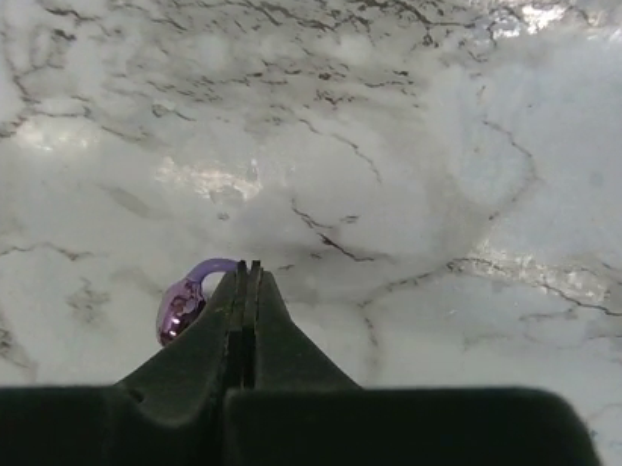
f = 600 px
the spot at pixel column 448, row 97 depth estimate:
17 centimeters.
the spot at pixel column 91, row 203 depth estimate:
19 centimeters.
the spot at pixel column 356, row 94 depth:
17 centimeters.
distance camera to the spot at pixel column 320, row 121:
17 centimeters.
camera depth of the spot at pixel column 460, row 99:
17 centimeters.
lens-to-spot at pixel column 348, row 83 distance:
17 centimeters.
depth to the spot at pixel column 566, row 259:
18 centimeters.
